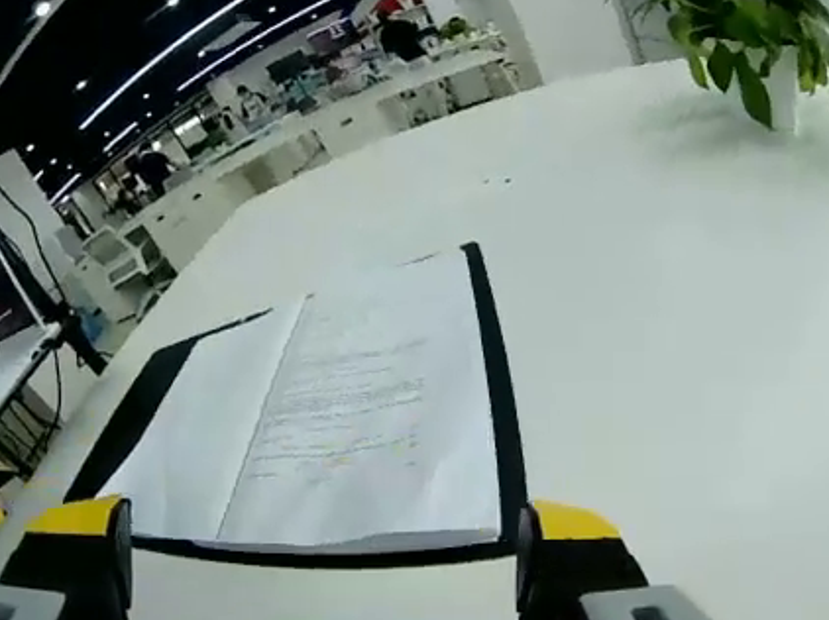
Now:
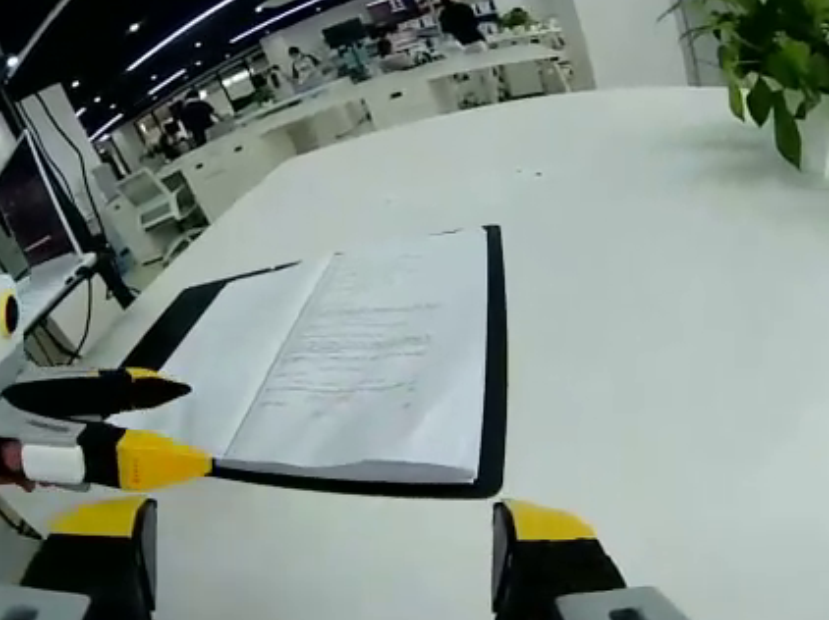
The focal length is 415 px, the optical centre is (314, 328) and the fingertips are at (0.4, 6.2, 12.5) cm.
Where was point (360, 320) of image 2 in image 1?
[344, 369]
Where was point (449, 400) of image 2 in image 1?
[457, 452]
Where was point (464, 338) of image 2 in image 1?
[461, 376]
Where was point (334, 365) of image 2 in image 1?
[323, 425]
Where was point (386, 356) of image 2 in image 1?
[378, 407]
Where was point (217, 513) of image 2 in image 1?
[213, 599]
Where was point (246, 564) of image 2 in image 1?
out of view
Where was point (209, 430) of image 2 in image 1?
[196, 513]
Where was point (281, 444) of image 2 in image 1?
[278, 522]
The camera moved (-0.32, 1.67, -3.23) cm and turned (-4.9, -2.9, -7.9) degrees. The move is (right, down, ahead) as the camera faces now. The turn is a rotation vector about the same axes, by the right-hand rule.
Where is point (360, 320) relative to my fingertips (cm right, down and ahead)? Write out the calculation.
Match in image 1: (344, 369)
Lens distortion: small
Corrected for the turn = (344, 369) rotated by (4.9, 2.9, 7.9) degrees = (361, 339)
Shift in y = 339 - 320 = 19 px
Pixels from centre = 339 - 328 = 11 px
Depth = (focal length * move down - pixels from centre * move ahead) / shift = (415 * 1.67 - 11 * (-3.23)) / 19 = (693.05 - (-35.53)) / 19 = 728.58 / 19 = 38.3 cm
Right of the camera = (x - centre x) * depth / focal length = (360 - 314) * 38.3 / 415 = 4.2 cm
Down from the camera = (y - centre y) * depth / focal length = (320 - 328) * 38.3 / 415 = -0.7 cm
From the fingertips = (right, down, depth) - fingertips = (4.2, -0.7, 38.3) - (0.4, 6.2, 12.5) = (3.8, -6.9, 25.8) cm
Would closing now pinch that exact spot? no
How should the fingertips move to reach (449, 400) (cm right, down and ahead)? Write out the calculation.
Match in image 1: (457, 452)
Lens distortion: too large to triangulate
Depth: about 25.7 cm
Right of the camera: about 8.8 cm
Down from the camera: about 4.7 cm
From the fingertips = (right, down, depth) - fingertips = (8.8, 4.7, 25.7) - (0.4, 6.2, 12.5) = (8.4, -1.5, 13.2) cm
Would closing now pinch that exact spot? no
